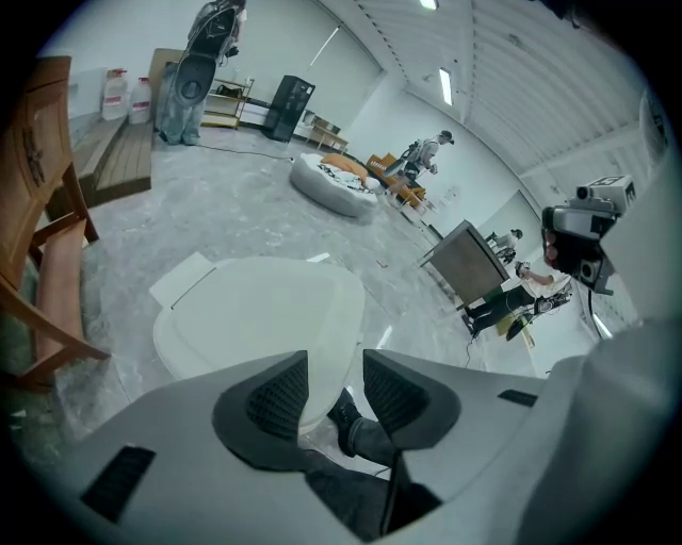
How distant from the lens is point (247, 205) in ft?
2.98

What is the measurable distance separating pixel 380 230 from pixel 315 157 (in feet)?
3.64

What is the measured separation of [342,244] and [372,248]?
356mm

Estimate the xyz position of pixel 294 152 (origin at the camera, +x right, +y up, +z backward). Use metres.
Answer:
(-0.622, 1.841, -2.061)

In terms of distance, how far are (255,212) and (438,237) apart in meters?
4.56

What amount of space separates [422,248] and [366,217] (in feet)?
3.95

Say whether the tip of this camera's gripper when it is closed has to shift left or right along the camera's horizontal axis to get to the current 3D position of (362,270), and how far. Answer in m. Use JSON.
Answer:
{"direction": "right", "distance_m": 0.185}

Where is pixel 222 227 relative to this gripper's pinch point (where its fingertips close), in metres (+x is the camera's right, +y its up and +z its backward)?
(-0.602, 0.299, -0.615)

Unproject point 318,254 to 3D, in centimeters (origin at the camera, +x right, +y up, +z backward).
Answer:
(-11.0, 11.8, -98.8)

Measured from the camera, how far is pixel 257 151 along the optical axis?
4.862ft

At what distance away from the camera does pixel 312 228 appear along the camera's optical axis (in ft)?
3.69

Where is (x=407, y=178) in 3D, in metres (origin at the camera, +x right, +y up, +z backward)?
(1.237, 1.656, -2.404)

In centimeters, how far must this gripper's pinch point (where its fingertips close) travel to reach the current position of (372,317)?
86.0

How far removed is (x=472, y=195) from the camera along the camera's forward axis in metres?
3.13

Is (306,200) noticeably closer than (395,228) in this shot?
Yes

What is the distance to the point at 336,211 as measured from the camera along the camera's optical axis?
1447 millimetres

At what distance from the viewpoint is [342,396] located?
504mm

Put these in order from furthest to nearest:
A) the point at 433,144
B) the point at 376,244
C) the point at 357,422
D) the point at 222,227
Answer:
the point at 433,144 → the point at 376,244 → the point at 222,227 → the point at 357,422

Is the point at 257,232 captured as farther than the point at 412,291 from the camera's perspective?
No

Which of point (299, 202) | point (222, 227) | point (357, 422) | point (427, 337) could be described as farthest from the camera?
point (299, 202)

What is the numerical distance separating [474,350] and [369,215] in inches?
81.32

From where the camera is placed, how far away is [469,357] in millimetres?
1277

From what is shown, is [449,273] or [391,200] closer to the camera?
[449,273]

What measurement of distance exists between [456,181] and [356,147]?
9.791 feet

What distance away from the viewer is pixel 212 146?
1.11 meters

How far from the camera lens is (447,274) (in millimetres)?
1642

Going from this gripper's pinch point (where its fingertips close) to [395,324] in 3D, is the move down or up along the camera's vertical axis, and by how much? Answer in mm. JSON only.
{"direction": "down", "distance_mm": 275}
